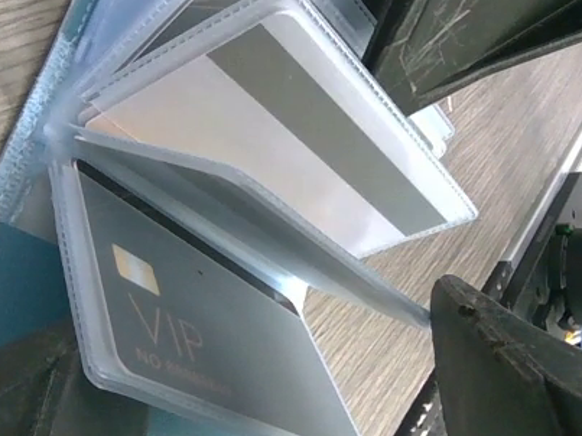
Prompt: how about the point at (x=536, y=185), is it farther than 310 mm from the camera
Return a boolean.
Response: true

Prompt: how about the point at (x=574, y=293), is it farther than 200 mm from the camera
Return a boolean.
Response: true

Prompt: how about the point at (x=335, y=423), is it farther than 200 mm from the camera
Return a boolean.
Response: false

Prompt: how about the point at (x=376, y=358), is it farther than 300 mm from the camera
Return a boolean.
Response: false

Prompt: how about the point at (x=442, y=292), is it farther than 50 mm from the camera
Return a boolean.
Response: true

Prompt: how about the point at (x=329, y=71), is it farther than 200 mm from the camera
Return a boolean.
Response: false

